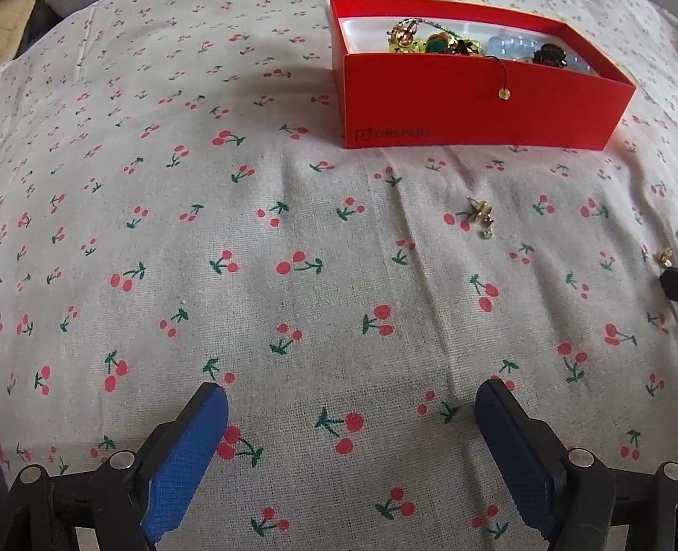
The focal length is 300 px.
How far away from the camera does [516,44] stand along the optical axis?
17.6 cm

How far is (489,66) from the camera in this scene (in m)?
0.139

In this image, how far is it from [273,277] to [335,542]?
0.335 feet

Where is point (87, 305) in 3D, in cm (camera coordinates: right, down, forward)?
(-12.0, 1.3, 13.9)

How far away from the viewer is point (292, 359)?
0.413 feet

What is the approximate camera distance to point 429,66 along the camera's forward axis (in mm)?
141

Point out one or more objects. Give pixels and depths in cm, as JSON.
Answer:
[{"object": "red box", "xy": [475, 105], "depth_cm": 16.0}]

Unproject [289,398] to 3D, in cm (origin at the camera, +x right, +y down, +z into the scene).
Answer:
(-1.7, 4.2, 11.7)

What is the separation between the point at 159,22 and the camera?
0.954ft

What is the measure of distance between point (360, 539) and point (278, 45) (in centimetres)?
30.8

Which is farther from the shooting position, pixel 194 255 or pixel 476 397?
pixel 194 255

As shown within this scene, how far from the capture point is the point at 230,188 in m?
0.165

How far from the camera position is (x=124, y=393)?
0.120 m

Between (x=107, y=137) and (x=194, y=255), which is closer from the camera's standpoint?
(x=194, y=255)

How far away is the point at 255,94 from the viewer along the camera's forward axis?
0.671 ft

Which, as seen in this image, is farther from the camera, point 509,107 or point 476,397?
point 509,107

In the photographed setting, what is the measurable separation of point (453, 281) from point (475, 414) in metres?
0.056

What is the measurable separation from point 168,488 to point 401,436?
0.073m
